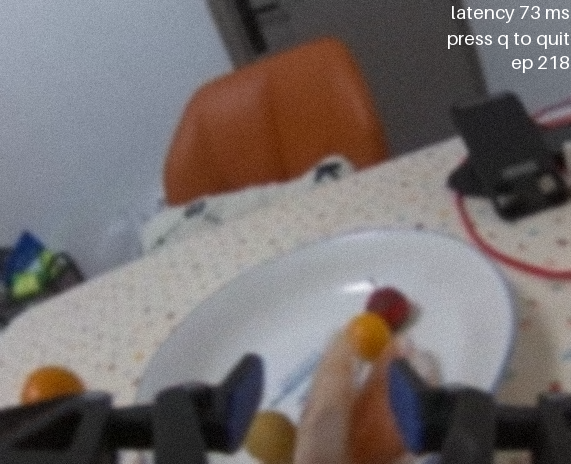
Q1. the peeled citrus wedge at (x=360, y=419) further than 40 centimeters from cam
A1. No.

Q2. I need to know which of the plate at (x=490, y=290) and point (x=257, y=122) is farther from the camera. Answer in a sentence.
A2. That would be point (x=257, y=122).

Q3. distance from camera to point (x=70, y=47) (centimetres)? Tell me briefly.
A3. Depth: 157.8 centimeters.

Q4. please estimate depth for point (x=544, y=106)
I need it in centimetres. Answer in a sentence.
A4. The depth is 121.4 centimeters.

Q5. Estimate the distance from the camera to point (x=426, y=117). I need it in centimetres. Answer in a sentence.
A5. I'd say 169.8 centimeters.

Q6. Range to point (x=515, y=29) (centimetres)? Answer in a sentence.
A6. Its depth is about 119.6 centimeters.

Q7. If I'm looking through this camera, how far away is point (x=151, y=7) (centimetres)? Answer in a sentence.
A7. That's 153.3 centimeters.

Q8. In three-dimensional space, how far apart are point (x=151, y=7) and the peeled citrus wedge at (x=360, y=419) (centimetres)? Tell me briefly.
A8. Just about 172.4 centimeters.

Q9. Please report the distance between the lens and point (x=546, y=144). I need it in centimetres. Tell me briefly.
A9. Maybe 35.7 centimeters.

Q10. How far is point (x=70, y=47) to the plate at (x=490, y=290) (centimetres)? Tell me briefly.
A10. Best guess: 183.5 centimeters.

